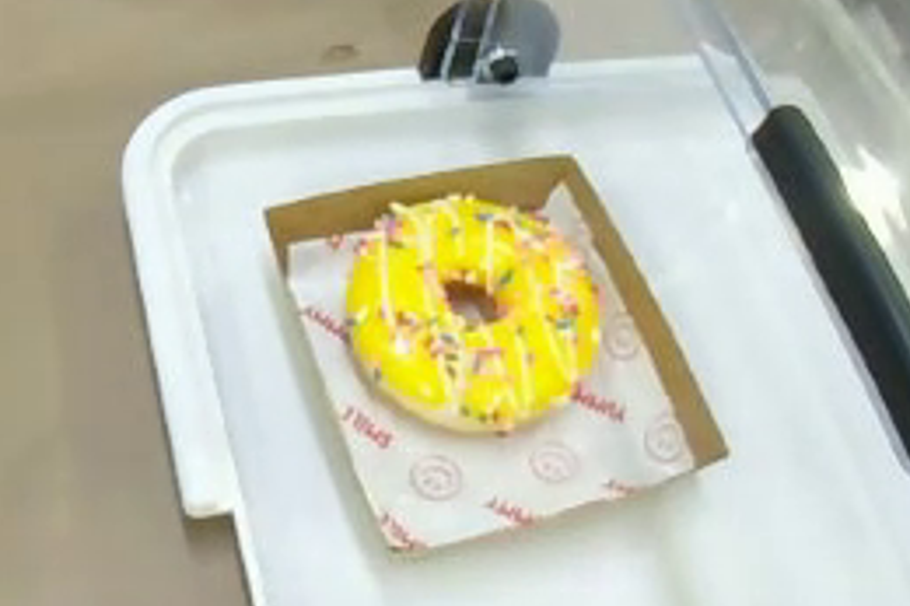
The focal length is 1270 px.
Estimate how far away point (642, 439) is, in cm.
45.8
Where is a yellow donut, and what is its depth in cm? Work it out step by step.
Pixel: (495, 373)
Edges: (348, 315), (596, 315)
Apparent size = 596 − 348 = 248 px
Actual size ≈ 9.1 cm
Distance from the camera = focal length × actual size ÷ apparent size = 1270 × 9.1 ÷ 248 = 46.6 cm
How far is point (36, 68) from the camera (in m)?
0.520
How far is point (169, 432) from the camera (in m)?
0.442
